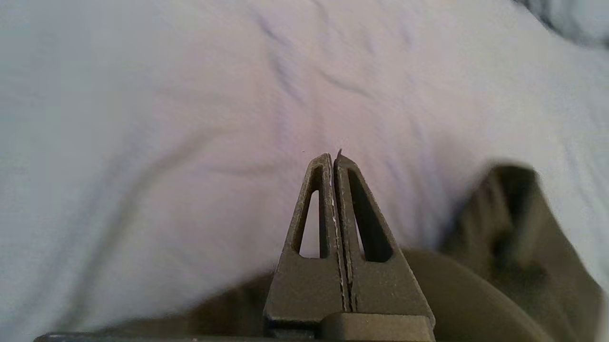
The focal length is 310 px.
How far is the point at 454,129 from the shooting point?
16.93 inches

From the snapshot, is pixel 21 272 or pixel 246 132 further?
pixel 246 132

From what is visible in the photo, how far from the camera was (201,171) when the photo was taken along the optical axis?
276 millimetres

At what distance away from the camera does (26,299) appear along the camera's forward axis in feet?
0.661

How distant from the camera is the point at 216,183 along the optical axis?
0.906ft

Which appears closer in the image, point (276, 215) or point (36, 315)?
point (36, 315)

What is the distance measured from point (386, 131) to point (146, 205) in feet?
0.899

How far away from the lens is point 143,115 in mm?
275

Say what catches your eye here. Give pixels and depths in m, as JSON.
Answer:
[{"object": "sheet", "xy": [190, 118], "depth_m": 0.290}]

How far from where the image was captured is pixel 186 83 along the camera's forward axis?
0.301 metres

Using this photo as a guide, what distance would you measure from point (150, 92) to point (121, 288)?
6.71 inches

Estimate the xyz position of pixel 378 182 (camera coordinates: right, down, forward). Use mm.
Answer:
(83, 8, 348)

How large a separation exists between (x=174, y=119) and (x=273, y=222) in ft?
0.434

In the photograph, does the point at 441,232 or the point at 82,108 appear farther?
the point at 441,232

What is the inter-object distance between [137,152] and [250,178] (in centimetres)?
9.8

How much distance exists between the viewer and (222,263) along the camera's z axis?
0.839 ft

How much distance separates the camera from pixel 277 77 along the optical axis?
343 millimetres

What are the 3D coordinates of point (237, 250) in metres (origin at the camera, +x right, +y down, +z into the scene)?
(-0.058, 0.065, 0.264)
